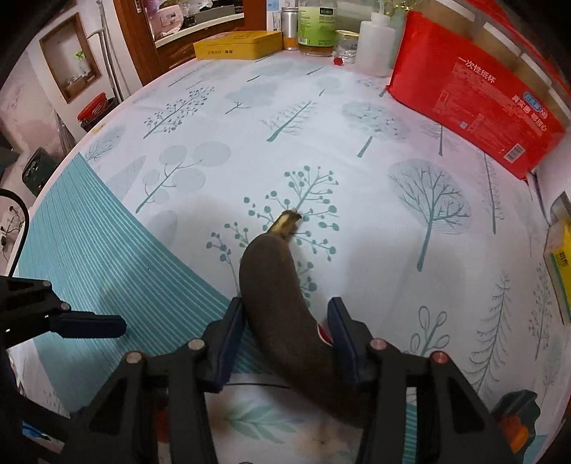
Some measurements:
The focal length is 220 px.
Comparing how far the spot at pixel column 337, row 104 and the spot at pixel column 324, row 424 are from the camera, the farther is the spot at pixel column 337, row 104.
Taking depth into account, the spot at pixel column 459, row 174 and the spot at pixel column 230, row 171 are 240 mm apart.
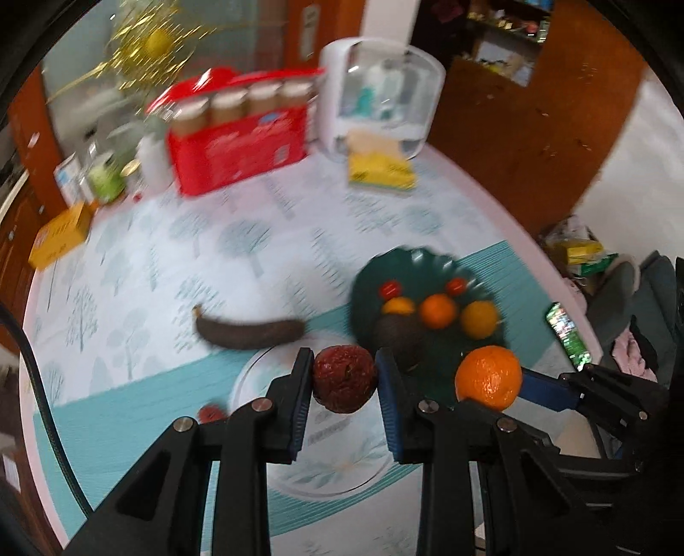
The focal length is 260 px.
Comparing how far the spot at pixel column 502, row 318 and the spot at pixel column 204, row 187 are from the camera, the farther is the spot at pixel column 204, row 187.
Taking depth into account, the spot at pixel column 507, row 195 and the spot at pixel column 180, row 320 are 2020 mm apart.
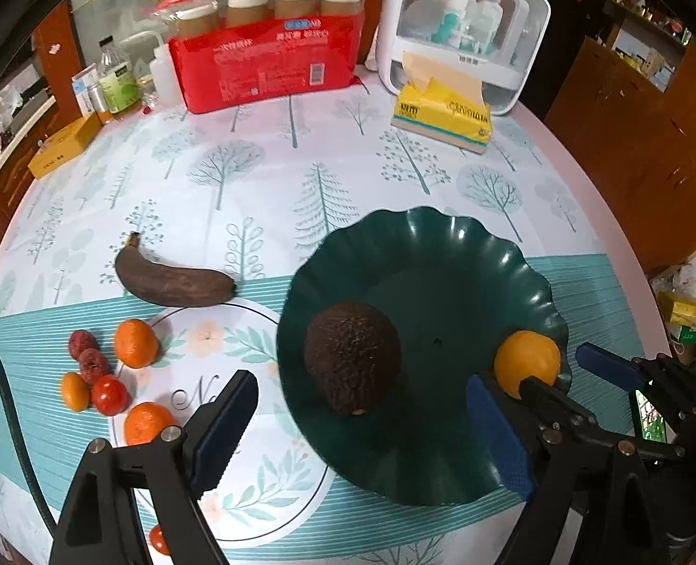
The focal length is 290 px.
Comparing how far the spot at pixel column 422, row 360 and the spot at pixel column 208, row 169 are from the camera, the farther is the spot at pixel column 208, row 169.
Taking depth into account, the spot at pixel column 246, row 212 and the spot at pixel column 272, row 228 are 36 mm apart.
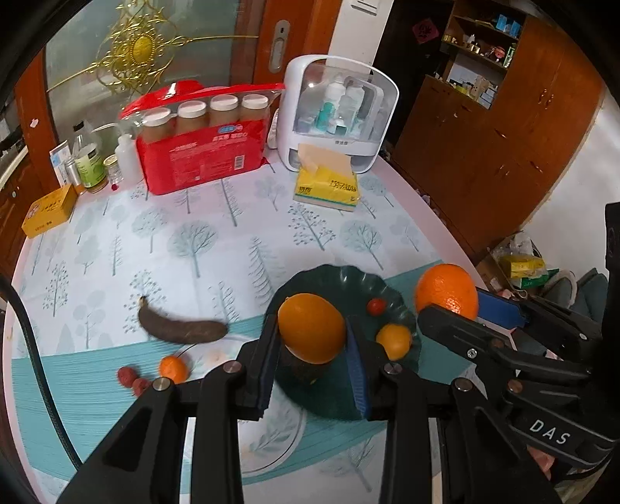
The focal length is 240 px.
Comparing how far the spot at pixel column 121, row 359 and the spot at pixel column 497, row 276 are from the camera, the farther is the spot at pixel column 497, row 276.
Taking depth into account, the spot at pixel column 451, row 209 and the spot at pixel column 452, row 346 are 1974 mm apart.
